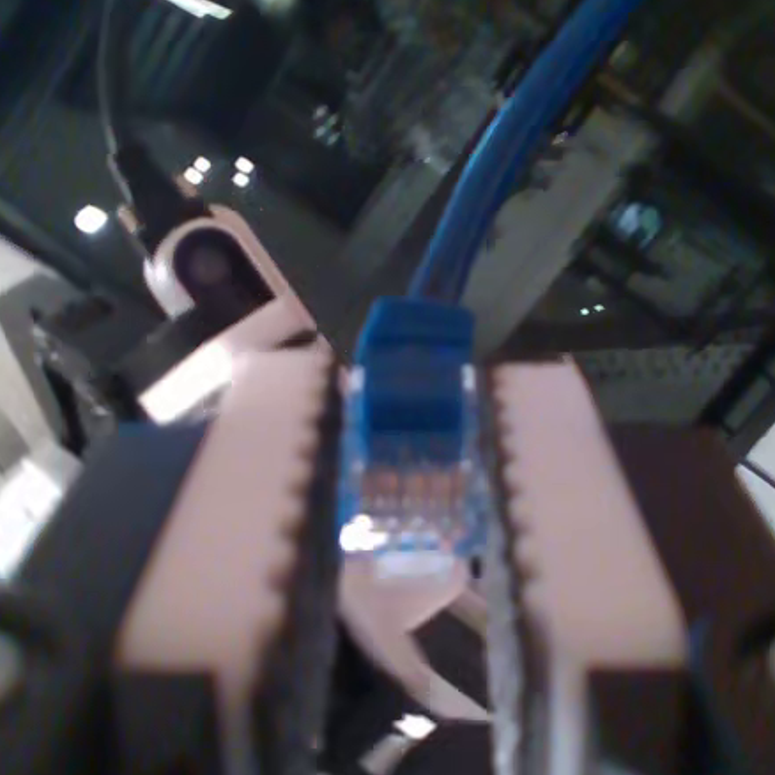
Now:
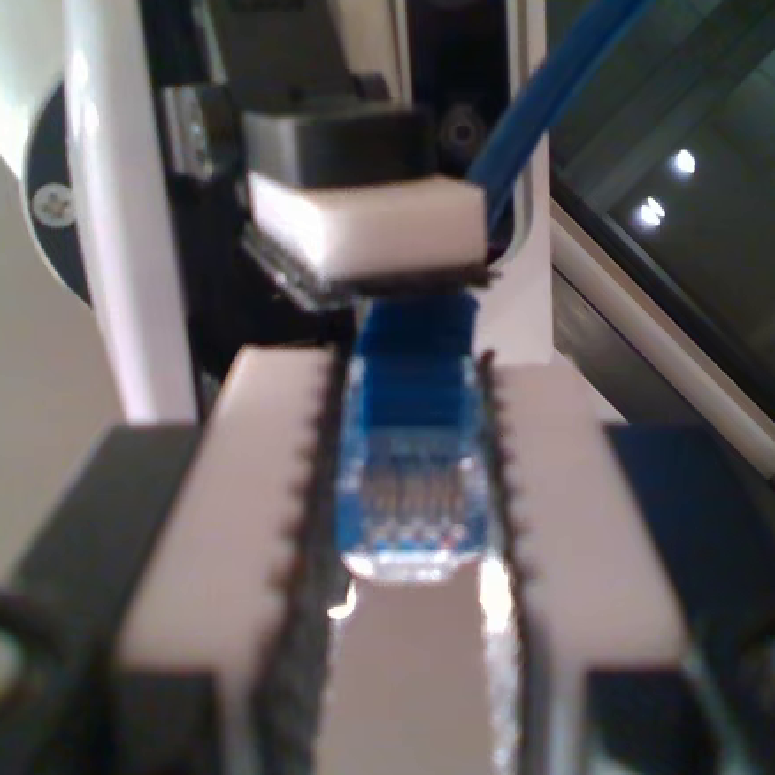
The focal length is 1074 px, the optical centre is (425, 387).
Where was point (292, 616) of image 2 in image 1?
on the gripper
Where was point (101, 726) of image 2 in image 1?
on the gripper
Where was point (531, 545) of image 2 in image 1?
moved
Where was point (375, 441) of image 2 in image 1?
moved
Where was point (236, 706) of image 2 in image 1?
on the gripper
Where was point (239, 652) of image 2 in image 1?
on the gripper
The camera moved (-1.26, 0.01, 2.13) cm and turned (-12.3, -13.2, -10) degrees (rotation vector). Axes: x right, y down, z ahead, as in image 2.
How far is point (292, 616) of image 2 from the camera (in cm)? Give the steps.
Match in image 1: it moves with the camera, so can't triangulate
Depth ≈ 7.9 cm
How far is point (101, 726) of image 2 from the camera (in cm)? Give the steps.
Match in image 1: it moves with the camera, so can't triangulate
Depth ≈ 7.2 cm
